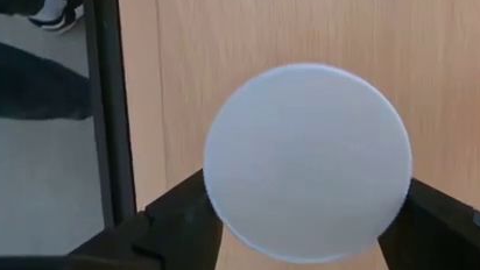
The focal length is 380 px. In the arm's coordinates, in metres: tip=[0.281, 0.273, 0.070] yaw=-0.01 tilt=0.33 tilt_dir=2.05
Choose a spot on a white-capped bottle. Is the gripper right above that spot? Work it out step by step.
White-capped bottle: pixel (309, 162)
Where the gripper would land: (301, 176)
Offset right in the image ~ 0.004 m
Offset up in the image ~ 0.010 m
Image right, in the arm's axes = (cos(yaw), sin(yaw)) = (cos(-0.01), sin(-0.01)) = (1.000, -0.010)
Image up, in the arm's axes = (-sin(yaw), cos(yaw)) = (0.010, 1.000)
Move = offset right * image right + offset up * image up = 0.004 * (1.000, -0.010) + 0.010 * (0.010, 1.000) = (0.004, 0.010) m
Target = tip + move = (0.281, 0.273) + (0.004, 0.010) = (0.285, 0.283) m
Distance to move = sqrt(0.004**2 + 0.010**2) = 0.011 m
Lined up (within 0.02 m)? 0.011 < 0.02, so yes
